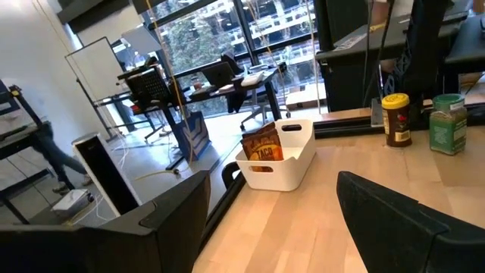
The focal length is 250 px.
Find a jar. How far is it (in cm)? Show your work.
Position in the image: (449, 114)
Edges: (448, 94), (448, 154)
Size in pixels = 154 - 94 = 60 px
Physical size ≈ 11.2 cm
Depth = focal length · physical size / size in pixels = 250 · 11.2 / 60 = 46.7 cm
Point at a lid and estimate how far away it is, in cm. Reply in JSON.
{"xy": [395, 101], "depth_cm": 49.2}
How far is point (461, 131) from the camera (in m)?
0.444
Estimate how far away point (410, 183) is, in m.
0.430
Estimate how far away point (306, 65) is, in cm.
321.6
